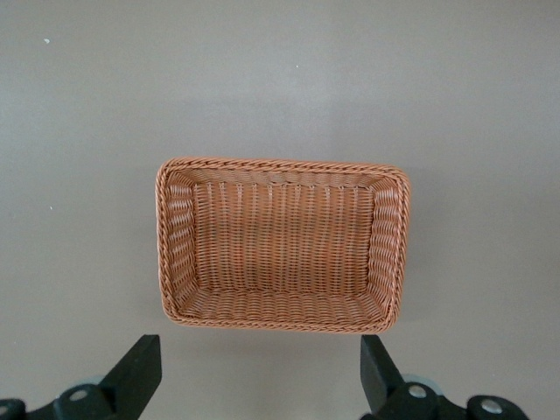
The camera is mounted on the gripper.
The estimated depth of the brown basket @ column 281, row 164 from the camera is 45.2 cm.
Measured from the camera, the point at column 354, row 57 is 48.4 cm away.
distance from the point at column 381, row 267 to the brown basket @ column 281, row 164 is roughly 21.6 cm
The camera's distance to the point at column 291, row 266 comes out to 53.6 cm.
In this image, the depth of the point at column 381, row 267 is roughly 50.8 cm.
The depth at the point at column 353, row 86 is 49.1 cm.
